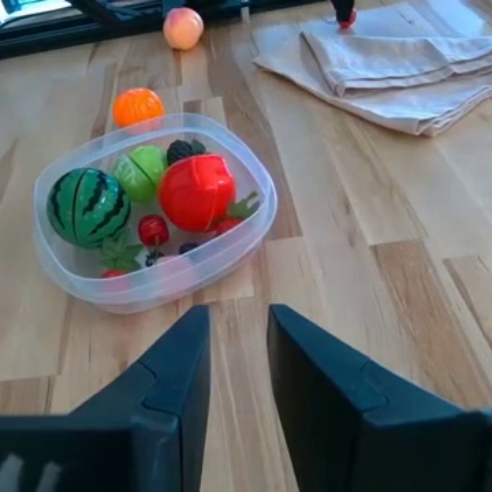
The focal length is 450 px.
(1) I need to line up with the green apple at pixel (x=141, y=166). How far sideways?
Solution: Something like 5.7 cm to the left.
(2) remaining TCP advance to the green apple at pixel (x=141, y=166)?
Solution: That'd be 23.3 cm.
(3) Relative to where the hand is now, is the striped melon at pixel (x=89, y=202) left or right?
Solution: Pretty sure it's left.
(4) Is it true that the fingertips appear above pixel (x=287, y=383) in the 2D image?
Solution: Yes.
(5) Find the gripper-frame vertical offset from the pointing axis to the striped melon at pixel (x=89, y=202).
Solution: It's 2.1 cm down in the gripper's frame.
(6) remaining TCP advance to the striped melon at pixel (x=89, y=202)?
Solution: 19.9 cm from the fingertips.
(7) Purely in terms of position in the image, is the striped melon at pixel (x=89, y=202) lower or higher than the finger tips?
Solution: In the image, the striped melon at pixel (x=89, y=202) appears higher than the finger tips.
